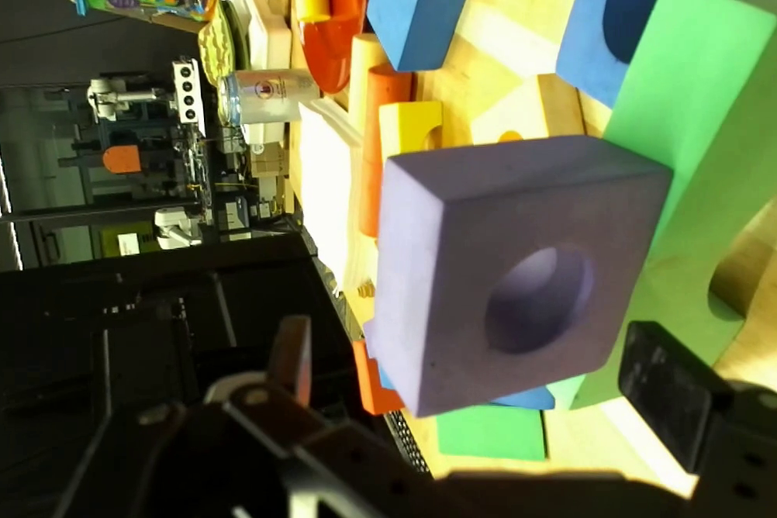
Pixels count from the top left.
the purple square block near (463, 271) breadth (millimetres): 84
